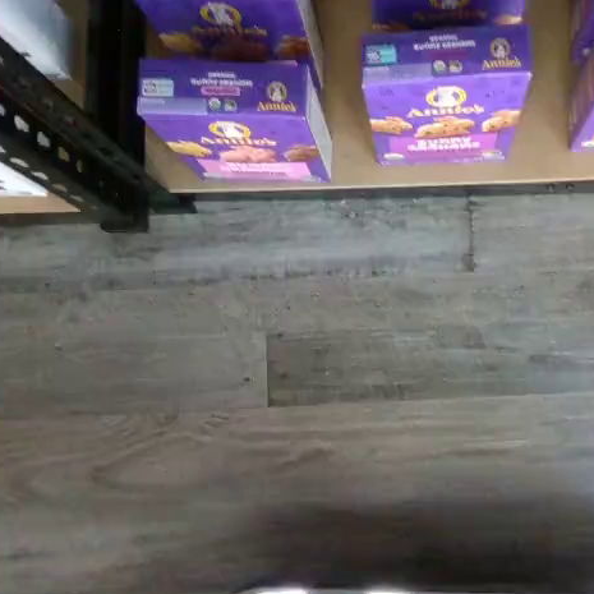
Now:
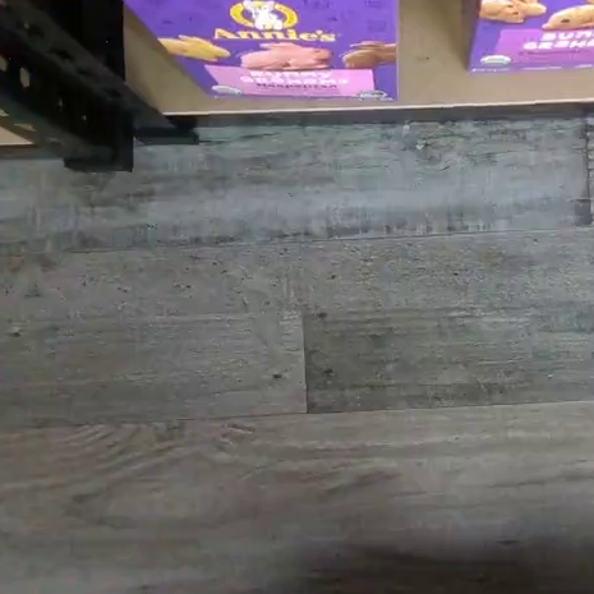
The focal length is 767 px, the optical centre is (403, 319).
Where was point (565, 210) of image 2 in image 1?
[455, 261]
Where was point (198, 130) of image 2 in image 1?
[196, 204]
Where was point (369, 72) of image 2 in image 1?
[304, 164]
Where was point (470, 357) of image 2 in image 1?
[387, 365]
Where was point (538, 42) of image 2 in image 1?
[416, 145]
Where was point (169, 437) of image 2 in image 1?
[166, 424]
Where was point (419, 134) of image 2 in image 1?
[351, 207]
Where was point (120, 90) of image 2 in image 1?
[141, 175]
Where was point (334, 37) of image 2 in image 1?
[275, 142]
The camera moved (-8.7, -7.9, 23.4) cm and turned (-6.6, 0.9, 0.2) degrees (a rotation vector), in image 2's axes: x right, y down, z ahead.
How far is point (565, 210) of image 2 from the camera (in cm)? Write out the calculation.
Same point in image 1: (455, 261)
Lens distortion: small
Corrected for the turn = (455, 261) rotated by (6.6, -0.9, -0.2) degrees = (443, 171)
Parallax in x = 443 - 565 = -122 px
Pixels from centre = 443 - 403 = 40 px
Depth = (focal length * move right - pixels from centre * move ahead) / parallax = (767 * (-8.7) - 40 * 23.4) / (-122) = (-6672.9 - 936) / (-122) = -7608.9 / (-122) = 62.4 cm
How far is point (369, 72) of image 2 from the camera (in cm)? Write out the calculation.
Same point in image 1: (304, 164)
Lens distortion: small
Corrected for the turn = (304, 164) rotated by (6.6, -0.9, -0.2) degrees = (288, 69)
Parallax in x = 288 - 369 = -81 px
Pixels from centre = 288 - 403 = -115 px
Depth = (focal length * move right - pixels from centre * move ahead) / parallax = (767 * (-8.7) - (-115) * 23.4) / (-81) = (-6672.9 - (-2691)) / (-81) = -3981.9 / (-81) = 49.2 cm
